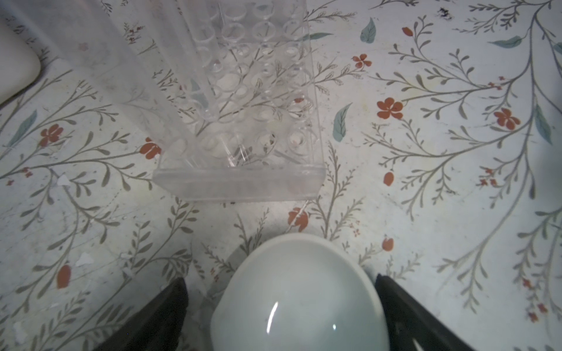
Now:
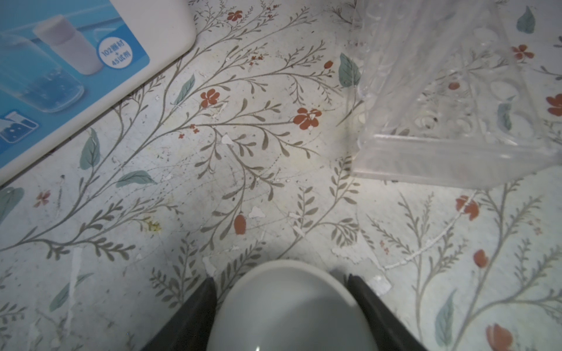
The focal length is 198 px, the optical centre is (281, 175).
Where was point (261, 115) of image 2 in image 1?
[106, 149]
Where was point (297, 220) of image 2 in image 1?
[128, 261]
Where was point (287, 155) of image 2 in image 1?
[128, 189]
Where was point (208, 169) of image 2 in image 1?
[36, 218]
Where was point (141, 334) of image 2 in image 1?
out of view
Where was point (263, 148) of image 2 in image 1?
[103, 185]
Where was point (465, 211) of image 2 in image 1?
[296, 224]
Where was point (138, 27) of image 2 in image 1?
out of view
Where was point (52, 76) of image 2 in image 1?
out of view
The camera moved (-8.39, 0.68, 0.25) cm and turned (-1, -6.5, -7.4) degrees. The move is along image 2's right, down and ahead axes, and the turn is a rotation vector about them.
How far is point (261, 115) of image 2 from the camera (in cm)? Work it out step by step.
In image 1: (106, 149)
Lens distortion: small
Corrected for the turn = (106, 149) rotated by (1, 6.5, 7.4) degrees = (146, 129)
Disparity in x = 146 - 261 = -115 px
Pixels from centre = 146 - 281 = -135 px
Depth = (focal length * move right - pixels from centre * move ahead) / disparity = (198 * (-8.39) - (-135) * 0.25) / (-115) = (-1661.22 - (-33.75)) / (-115) = -1627.47 / (-115) = 14.2 cm
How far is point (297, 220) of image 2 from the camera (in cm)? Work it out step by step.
In image 1: (128, 261)
Lens distortion: small, but non-square pixels can throw off triangulation
Depth by eye: about 11.3 cm
